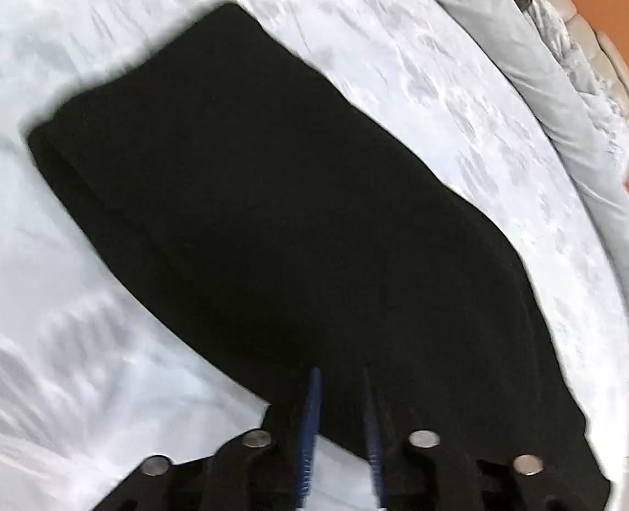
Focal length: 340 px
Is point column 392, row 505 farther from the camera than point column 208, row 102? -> Nope
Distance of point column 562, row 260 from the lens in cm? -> 44.7cm
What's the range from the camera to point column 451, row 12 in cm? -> 61.7cm
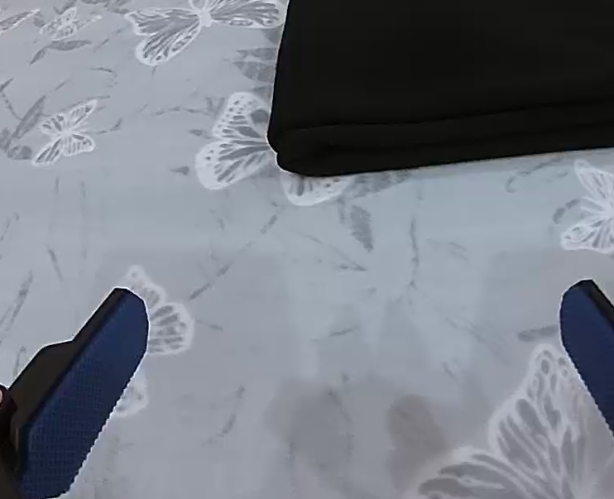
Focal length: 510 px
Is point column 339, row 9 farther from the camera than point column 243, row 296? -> Yep
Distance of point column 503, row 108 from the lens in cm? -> 25.1cm
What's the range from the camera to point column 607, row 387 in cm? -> 9.1cm
